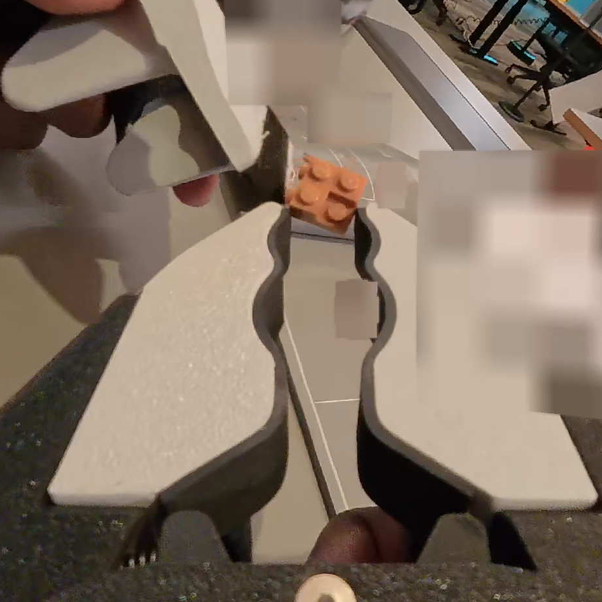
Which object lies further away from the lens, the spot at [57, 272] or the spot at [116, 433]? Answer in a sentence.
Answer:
The spot at [57, 272] lies farther out.
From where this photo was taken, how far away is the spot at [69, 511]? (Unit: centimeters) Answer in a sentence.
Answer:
It's about 6.6 centimeters away.
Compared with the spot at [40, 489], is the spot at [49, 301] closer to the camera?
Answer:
No.
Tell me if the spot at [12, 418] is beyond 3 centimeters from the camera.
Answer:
Yes.
